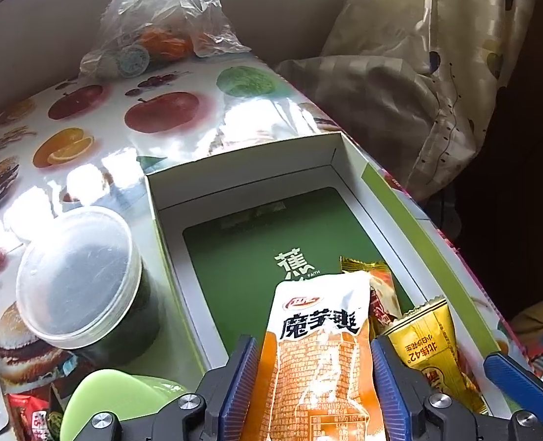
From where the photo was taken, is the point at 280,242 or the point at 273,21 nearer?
the point at 280,242

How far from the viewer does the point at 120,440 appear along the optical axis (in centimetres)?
5.9

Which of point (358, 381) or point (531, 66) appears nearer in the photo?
point (358, 381)

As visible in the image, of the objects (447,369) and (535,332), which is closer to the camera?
(447,369)

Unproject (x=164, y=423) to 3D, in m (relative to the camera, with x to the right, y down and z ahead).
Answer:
(-0.031, 0.052, 0.064)

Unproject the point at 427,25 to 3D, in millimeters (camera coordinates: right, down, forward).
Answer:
(244, -348, 387)

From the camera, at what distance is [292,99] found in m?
0.321

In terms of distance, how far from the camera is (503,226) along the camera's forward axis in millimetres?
658

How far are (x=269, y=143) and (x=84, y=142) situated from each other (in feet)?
0.662

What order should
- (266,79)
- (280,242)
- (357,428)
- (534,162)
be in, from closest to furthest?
(357,428) → (280,242) → (266,79) → (534,162)

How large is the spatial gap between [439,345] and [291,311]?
0.073 meters

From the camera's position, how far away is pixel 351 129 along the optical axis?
0.527 metres

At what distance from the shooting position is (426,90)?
472 mm

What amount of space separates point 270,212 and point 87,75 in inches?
13.95

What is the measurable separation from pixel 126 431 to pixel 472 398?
0.157 metres

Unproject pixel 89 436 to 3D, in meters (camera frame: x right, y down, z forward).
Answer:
(-0.052, 0.054, 0.055)

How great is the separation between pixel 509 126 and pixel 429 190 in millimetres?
307

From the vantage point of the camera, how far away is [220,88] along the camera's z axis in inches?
12.97

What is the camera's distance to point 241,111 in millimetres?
298

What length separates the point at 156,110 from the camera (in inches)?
11.69

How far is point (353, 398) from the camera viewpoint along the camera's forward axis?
0.286 feet

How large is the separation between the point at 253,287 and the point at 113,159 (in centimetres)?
17.9

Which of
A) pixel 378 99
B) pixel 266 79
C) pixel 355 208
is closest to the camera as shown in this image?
pixel 355 208
